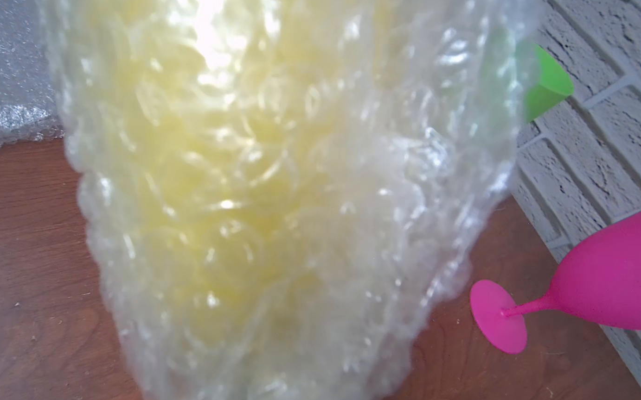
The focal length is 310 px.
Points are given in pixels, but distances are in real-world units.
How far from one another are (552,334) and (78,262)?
19.27 inches

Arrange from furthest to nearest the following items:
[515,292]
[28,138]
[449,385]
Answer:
[515,292]
[449,385]
[28,138]

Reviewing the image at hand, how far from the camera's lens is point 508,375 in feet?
1.136

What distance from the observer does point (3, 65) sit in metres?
0.225

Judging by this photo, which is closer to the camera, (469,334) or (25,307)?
(25,307)

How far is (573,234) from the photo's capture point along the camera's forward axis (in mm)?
521

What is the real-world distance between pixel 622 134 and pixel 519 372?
318mm

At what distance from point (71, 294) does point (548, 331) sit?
483 mm

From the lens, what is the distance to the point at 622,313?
1.003 feet

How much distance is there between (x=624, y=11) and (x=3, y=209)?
688 mm

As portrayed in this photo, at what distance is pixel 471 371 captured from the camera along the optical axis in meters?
0.326

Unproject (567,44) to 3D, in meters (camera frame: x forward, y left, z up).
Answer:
(0.512, -0.326, 0.195)

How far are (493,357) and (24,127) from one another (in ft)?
1.565

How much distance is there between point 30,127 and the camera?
0.217 meters

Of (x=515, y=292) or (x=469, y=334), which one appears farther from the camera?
(x=515, y=292)

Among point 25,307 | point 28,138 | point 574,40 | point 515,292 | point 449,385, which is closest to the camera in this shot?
point 25,307

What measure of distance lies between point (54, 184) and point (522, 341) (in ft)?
1.552

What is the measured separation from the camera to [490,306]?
0.379 metres

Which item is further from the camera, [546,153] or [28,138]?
[546,153]

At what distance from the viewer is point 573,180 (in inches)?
20.39

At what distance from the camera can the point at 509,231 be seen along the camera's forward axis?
465 mm

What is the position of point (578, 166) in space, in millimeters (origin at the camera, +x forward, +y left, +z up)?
(514, -343, 40)

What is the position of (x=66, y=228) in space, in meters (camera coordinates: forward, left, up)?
(0.202, 0.192, -0.019)
